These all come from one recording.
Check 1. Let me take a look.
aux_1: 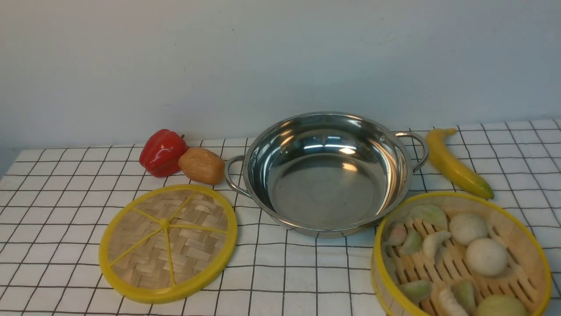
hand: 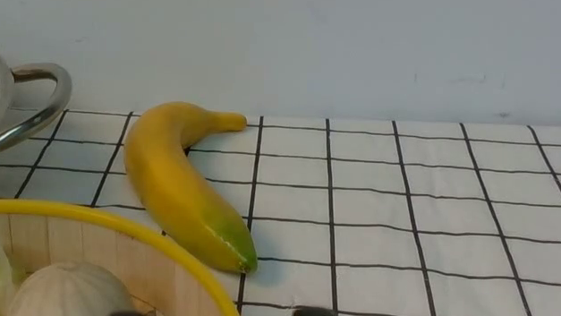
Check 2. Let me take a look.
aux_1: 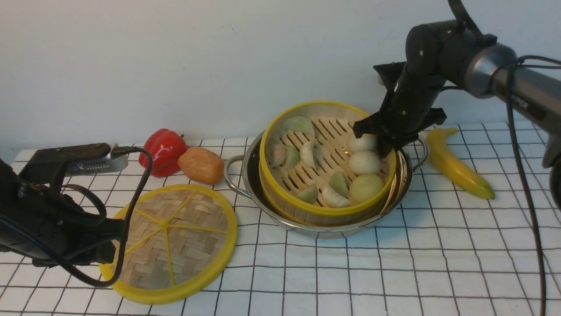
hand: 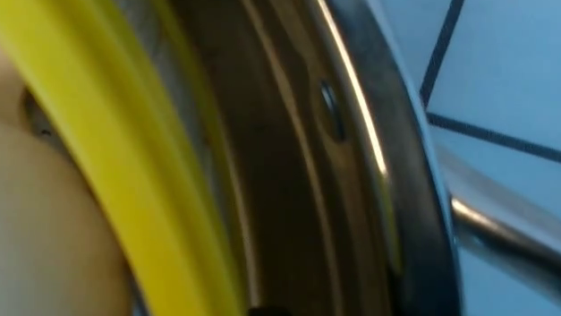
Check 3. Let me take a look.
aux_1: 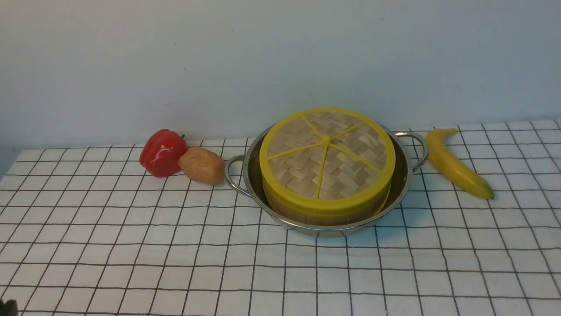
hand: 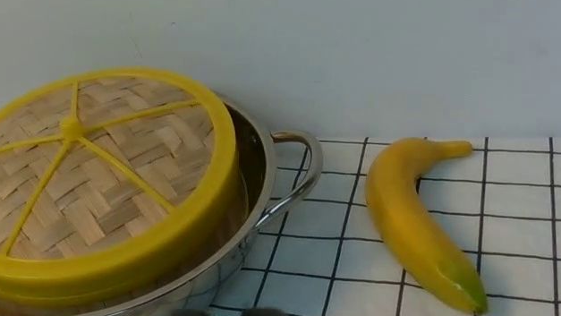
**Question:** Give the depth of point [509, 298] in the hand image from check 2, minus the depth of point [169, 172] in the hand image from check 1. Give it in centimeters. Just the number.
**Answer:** -28.1

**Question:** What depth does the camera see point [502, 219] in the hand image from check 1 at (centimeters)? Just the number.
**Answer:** 49.1

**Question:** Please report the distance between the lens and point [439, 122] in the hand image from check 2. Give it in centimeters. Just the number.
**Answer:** 17.4

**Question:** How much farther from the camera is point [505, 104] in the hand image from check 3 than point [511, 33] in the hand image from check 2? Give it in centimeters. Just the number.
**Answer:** 50.2

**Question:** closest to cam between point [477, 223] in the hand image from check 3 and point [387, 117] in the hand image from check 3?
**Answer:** point [477, 223] in the hand image from check 3

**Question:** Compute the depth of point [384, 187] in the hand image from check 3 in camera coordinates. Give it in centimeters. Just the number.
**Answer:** 60.7

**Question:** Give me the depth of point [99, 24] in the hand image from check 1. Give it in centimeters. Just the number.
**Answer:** 56.8

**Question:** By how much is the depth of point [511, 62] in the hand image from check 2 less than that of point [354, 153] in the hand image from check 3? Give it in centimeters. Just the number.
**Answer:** 52.5

